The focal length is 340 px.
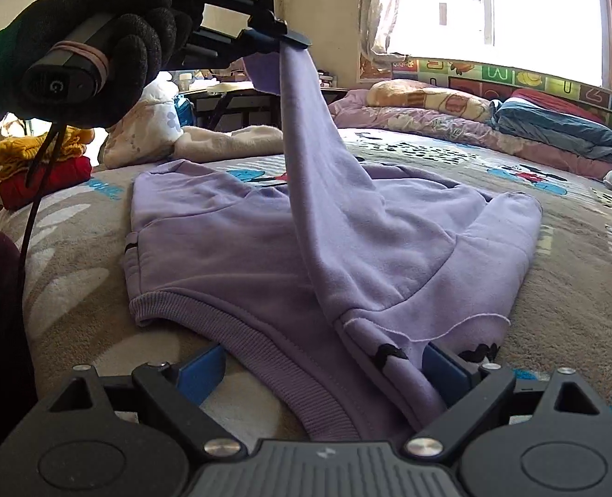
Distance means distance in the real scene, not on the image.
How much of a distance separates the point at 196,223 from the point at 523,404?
0.905 ft

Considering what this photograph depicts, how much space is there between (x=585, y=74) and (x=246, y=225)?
6.399 feet

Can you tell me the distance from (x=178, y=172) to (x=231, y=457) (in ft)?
1.78

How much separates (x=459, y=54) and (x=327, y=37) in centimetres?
88.9

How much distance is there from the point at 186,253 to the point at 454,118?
134.4 cm

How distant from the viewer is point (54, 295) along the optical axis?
217mm

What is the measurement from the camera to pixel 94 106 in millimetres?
161

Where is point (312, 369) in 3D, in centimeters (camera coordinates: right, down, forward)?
(0.3, 5.5, 15.1)

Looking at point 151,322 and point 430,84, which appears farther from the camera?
point 430,84

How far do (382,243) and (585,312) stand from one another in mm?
162

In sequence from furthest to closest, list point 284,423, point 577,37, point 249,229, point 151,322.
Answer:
point 577,37 → point 249,229 → point 151,322 → point 284,423

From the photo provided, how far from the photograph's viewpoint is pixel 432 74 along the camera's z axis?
5.248 ft

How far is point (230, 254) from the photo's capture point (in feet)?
0.80

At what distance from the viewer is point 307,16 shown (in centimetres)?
202.7

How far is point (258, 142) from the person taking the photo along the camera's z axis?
0.69 metres

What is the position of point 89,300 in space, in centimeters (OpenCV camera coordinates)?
(-15.5, 3.5, 21.0)

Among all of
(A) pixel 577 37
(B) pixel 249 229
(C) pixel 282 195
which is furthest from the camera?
(A) pixel 577 37

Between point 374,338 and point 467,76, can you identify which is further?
point 467,76

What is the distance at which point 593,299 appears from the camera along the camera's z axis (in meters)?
0.20

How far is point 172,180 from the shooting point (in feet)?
1.51

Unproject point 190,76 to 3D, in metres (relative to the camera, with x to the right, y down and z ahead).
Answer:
(-0.625, -0.924, 1.613)

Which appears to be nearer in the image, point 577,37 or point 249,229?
point 249,229

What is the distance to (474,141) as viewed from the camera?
3.800 feet
